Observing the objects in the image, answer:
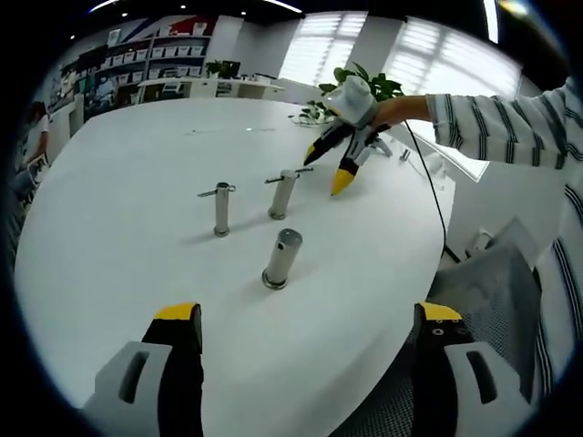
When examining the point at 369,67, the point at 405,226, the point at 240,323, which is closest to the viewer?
the point at 240,323

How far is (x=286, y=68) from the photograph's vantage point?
3124mm

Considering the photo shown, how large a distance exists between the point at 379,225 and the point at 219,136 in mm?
419

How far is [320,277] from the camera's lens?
20.9 centimetres

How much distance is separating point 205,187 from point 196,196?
0.03 meters

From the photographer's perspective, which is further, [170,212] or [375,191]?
[375,191]

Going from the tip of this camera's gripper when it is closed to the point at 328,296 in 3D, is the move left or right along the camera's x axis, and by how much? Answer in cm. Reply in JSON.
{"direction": "right", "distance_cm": 2.2}

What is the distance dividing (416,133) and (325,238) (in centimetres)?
238.3

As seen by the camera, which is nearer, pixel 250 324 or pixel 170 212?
pixel 250 324

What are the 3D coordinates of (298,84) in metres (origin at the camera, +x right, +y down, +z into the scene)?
(-0.107, -2.650, 3.015)

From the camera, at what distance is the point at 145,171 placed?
23.8 centimetres

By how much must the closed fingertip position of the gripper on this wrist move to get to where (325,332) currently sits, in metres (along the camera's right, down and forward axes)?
(0.017, 0.046, 0.045)

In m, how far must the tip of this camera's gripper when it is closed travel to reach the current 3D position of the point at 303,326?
0.06

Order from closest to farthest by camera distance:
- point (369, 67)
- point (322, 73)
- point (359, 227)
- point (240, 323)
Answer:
point (240, 323)
point (359, 227)
point (369, 67)
point (322, 73)

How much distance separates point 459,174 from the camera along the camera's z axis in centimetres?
161.5

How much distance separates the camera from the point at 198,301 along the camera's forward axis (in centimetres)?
14.4

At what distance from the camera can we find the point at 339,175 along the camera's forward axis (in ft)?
1.00

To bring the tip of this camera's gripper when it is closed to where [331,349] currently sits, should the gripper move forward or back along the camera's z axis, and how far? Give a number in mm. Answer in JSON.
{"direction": "forward", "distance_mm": 33}

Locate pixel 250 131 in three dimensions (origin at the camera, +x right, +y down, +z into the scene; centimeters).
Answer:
(-15.1, -25.9, 49.2)

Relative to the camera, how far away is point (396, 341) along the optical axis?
0.17m

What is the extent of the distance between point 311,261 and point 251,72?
562.4 centimetres

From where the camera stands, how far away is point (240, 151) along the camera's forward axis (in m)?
0.38

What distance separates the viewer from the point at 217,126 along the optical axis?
0.46 m

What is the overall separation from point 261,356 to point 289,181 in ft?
0.61

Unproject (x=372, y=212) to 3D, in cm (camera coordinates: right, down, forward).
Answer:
(13.1, -1.9, 35.4)

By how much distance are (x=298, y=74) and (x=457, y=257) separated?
4.09 m
